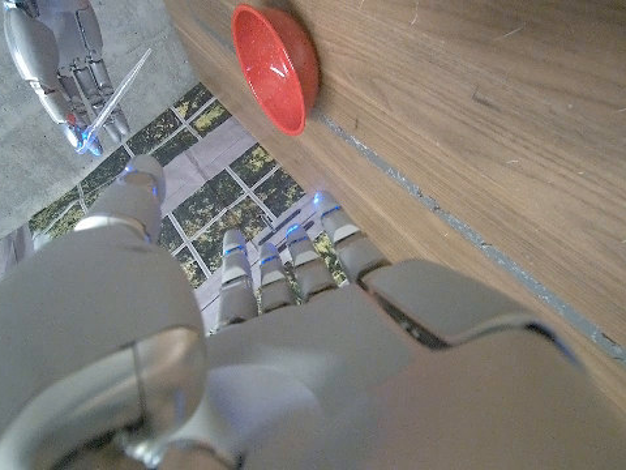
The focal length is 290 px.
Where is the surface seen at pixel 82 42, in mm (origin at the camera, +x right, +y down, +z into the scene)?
(-273, -211, 312)

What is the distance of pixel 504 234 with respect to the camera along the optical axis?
1.026 ft

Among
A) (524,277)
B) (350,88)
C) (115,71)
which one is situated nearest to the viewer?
(524,277)

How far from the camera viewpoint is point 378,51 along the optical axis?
0.985 ft

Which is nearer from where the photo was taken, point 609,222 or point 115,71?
point 609,222

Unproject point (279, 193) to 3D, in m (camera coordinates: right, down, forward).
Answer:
(-0.087, -0.093, 0.725)

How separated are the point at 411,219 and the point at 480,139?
161mm

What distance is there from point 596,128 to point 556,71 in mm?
40

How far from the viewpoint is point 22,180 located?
0.761 m

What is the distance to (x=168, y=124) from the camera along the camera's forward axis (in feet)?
2.986

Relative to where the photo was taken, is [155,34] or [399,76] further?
[155,34]

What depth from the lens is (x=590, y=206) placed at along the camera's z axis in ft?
0.784

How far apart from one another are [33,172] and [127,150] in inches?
10.87

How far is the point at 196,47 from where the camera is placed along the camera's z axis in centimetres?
77.4

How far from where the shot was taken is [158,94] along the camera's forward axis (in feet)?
2.963

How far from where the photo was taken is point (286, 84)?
0.438 meters

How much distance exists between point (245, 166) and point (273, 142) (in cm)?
12.0

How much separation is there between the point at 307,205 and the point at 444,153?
41.4 cm

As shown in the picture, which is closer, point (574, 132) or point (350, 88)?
point (574, 132)

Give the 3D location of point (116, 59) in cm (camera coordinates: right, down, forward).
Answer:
(-56.1, -46.2, 76.5)

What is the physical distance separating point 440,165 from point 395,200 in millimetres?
105

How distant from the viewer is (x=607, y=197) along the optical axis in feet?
0.747

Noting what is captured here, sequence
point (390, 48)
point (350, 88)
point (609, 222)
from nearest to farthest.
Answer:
point (609, 222) < point (390, 48) < point (350, 88)
